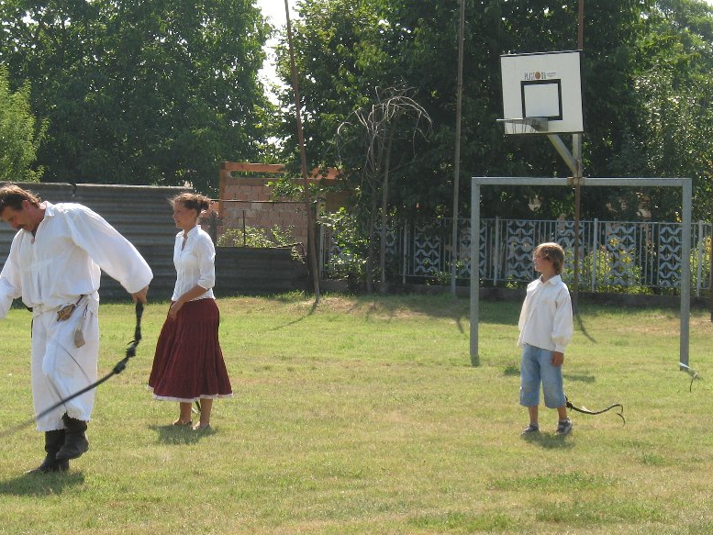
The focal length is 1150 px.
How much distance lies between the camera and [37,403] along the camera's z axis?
7.62 metres

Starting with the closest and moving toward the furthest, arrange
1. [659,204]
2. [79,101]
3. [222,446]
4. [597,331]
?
[222,446]
[597,331]
[659,204]
[79,101]

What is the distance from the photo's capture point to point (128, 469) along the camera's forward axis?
25.1 feet

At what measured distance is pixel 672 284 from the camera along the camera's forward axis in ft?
76.2

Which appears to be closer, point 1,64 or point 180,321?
point 180,321

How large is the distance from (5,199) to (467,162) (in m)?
18.3

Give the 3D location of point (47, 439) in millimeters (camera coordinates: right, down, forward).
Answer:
(-2074, 1151, 7627)

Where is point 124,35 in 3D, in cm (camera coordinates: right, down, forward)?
(-871, -870, 4297)

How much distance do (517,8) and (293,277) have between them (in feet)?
25.5

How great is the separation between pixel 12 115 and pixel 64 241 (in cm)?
2273

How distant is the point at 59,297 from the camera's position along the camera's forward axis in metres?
7.55

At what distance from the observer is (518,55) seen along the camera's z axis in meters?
16.8

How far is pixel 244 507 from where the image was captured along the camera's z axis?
6.65 meters

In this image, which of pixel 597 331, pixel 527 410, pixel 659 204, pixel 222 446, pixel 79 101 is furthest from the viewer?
pixel 79 101

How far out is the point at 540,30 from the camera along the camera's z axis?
25.7 meters

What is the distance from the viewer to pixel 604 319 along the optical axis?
2151 cm

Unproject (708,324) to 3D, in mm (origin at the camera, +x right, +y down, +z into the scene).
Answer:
(6387, 1034, 20943)

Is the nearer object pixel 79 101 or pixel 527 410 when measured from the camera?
pixel 527 410

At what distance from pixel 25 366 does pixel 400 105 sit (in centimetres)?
1346

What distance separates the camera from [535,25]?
84.2 ft

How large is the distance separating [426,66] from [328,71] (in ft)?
12.2

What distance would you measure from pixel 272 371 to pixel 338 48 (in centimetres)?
1551
